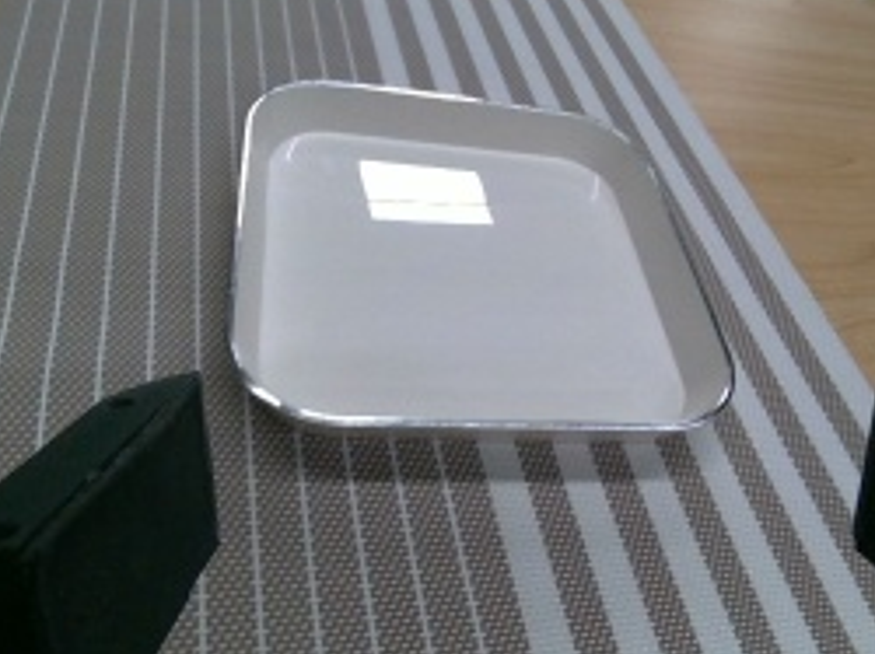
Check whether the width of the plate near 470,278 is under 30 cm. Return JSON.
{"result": true}
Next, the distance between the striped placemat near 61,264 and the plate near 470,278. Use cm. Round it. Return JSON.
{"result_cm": 13}
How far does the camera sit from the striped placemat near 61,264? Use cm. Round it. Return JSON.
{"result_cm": 23}
